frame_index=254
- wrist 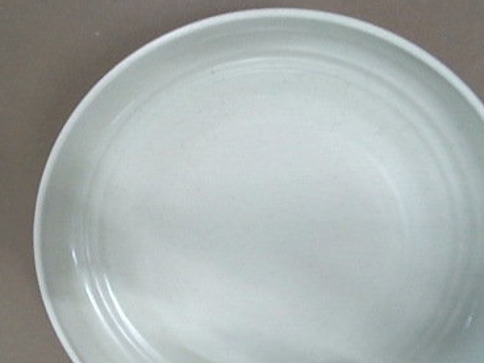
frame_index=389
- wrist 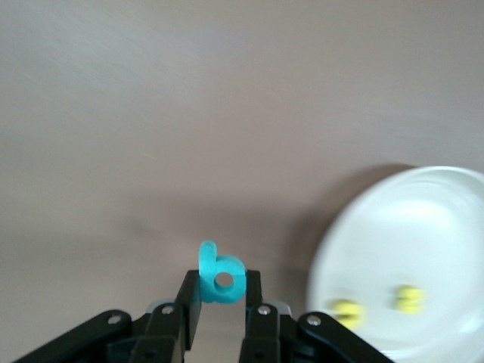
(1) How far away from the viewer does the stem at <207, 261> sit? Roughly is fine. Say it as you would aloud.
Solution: six inches
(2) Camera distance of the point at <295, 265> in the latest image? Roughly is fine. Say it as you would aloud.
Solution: ten inches
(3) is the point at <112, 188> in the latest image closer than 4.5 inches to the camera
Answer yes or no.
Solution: no
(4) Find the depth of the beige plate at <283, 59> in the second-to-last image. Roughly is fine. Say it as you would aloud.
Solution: eight inches
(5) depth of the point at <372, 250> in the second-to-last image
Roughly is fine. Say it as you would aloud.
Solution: nine inches
